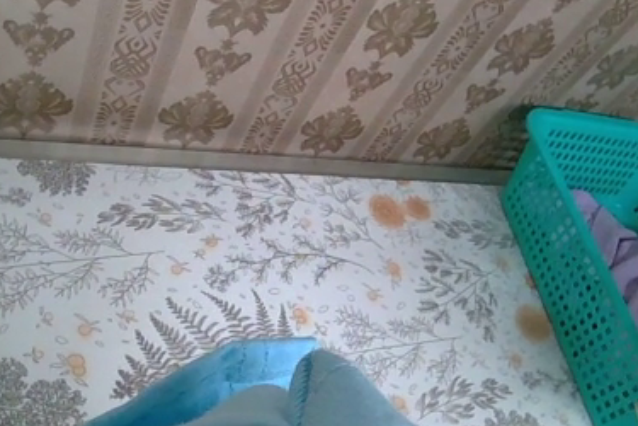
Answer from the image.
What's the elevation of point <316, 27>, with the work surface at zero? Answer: approximately 14.4cm
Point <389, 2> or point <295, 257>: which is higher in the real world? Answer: point <389, 2>
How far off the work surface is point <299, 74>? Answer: approximately 9.2cm
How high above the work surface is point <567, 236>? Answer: approximately 7.1cm
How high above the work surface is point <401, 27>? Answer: approximately 15.8cm
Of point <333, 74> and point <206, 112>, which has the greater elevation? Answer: point <333, 74>
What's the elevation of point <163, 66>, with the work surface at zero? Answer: approximately 8.1cm
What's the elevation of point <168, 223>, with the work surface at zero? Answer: approximately 0.0cm
